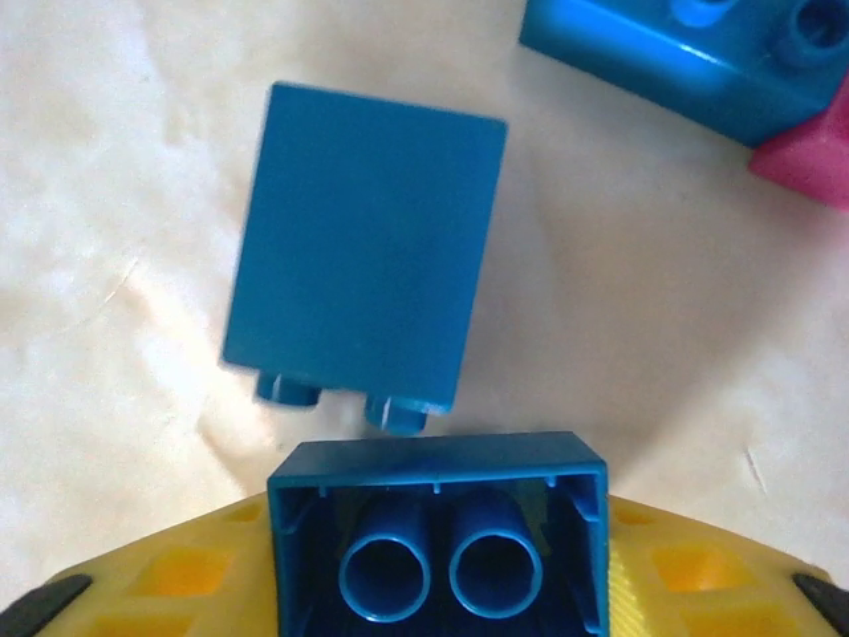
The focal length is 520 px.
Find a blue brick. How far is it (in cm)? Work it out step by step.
Position in the image: (369, 211)
Opposite edges: (336, 387), (390, 103)
Span in pixels = √((390 - 336)² + (387 - 103)²) = 289 px
Physical span ≈ 3.7 cm
Distance from the camera = focal length · physical span / span in pixels = 520 · 3.7 / 289 = 6.7 cm
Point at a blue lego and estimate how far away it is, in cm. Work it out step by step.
Position in the image: (464, 536)
Opposite edges: (272, 534), (606, 534)
Span in pixels = 606 - 272 = 334 px
Physical span ≈ 4.8 cm
Distance from the camera = focal length · physical span / span in pixels = 520 · 4.8 / 334 = 7.5 cm
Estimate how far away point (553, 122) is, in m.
0.096
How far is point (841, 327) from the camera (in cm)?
9.4
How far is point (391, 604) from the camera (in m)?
0.075
